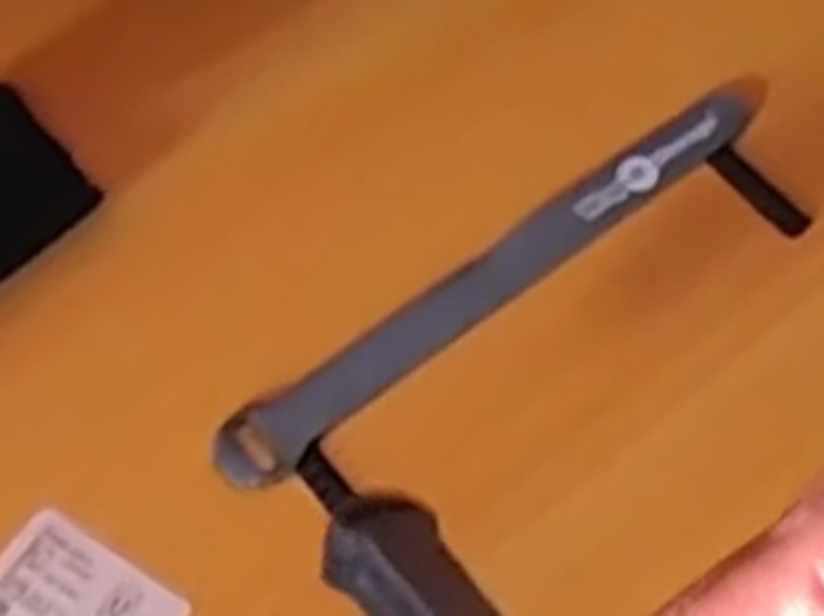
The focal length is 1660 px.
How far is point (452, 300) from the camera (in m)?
0.512
